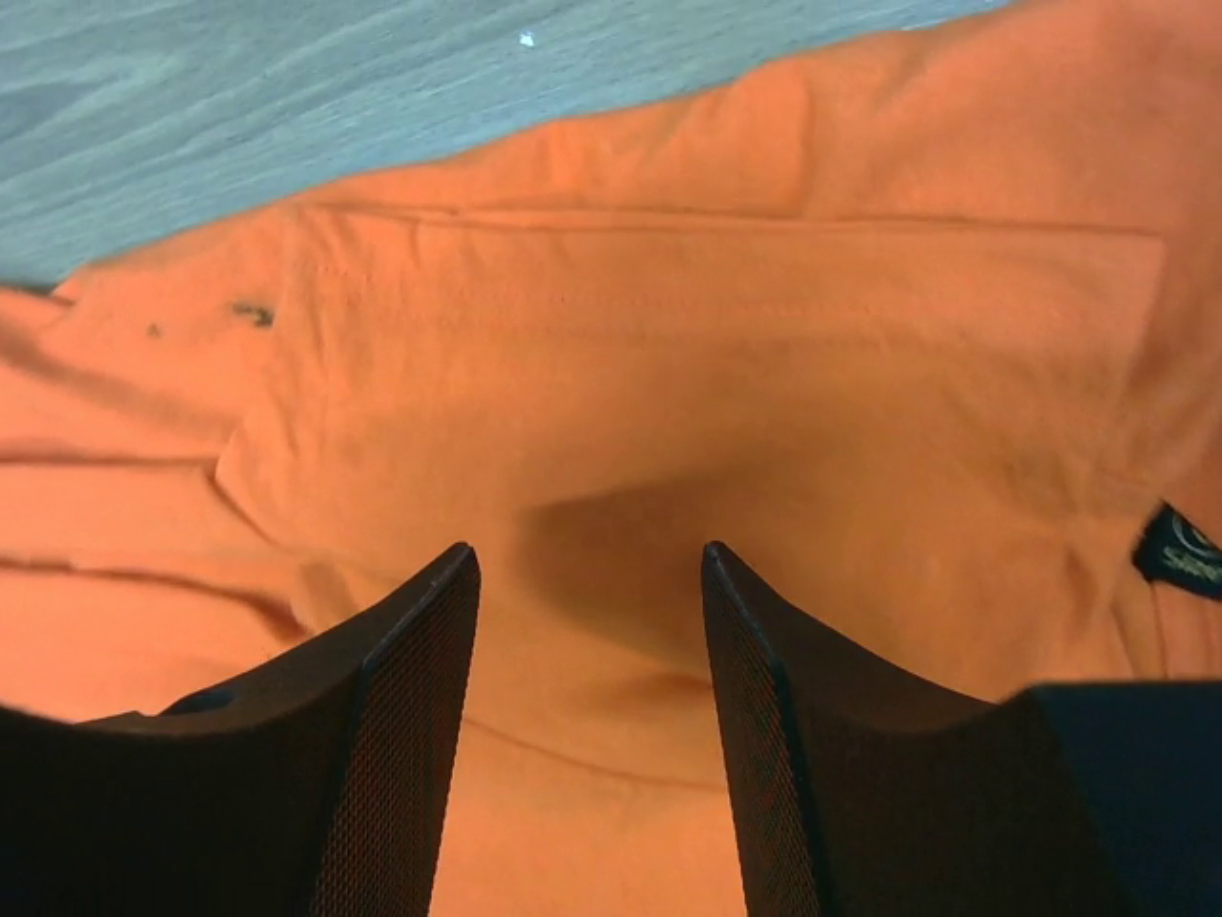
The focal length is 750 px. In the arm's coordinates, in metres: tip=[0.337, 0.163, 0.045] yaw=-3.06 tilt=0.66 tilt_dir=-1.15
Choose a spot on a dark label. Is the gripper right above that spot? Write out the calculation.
Dark label: pixel (1188, 554)
Going straight down, the gripper lands at: (613, 526)
Error right in the image ≈ 0.114 m
Error up in the image ≈ 0.002 m
Image right, in the arm's axes = (cos(yaw), sin(yaw)) = (cos(-3.06), sin(-3.06)) = (-0.997, -0.082)
Image up, in the arm's axes = (-sin(yaw), cos(yaw)) = (0.082, -0.997)
Move = error right · image right + error up · image up = 0.114 · (-0.997, -0.082) + 0.002 · (0.082, -0.997) = (-0.113, -0.011) m
Target = tip + move = (0.337, 0.163) + (-0.113, -0.011) = (0.224, 0.152) m
Distance to move = √((-0.113)² + (-0.011)²) = 0.114 m
Lined up (within 0.02 m)? 0.114 ≥ 0.02, so no
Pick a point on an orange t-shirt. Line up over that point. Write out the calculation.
Orange t-shirt: pixel (764, 344)
Going straight down, the gripper lands at: (613, 526)
Error right in the image ≈ 0.032 m
Error up in the image ≈ 0.040 m
Image right, in the arm's axes = (cos(yaw), sin(yaw)) = (cos(-3.06), sin(-3.06)) = (-0.997, -0.082)
Image up, in the arm's axes = (-sin(yaw), cos(yaw)) = (0.082, -0.997)
Move = error right · image right + error up · image up = 0.032 · (-0.997, -0.082) + 0.040 · (0.082, -0.997) = (-0.029, -0.043) m
Target = tip + move = (0.337, 0.163) + (-0.029, -0.043) = (0.308, 0.120) m
Distance to move = √((-0.029)² + (-0.043)²) = 0.052 m
Lined up to begin with (within 0.02 m)? 0.052 ≥ 0.02, so no
